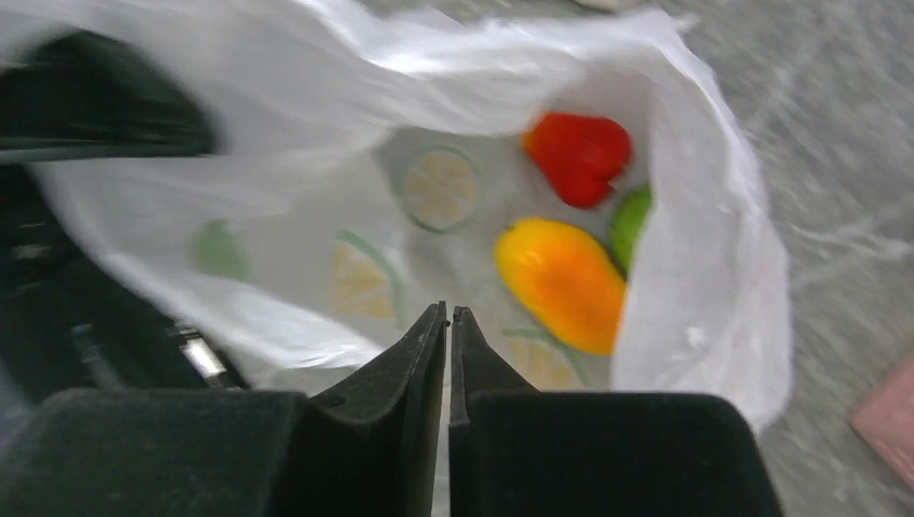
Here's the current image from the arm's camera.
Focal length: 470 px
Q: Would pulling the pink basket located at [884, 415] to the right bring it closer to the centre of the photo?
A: No.
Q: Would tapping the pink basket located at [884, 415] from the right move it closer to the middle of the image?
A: Yes.
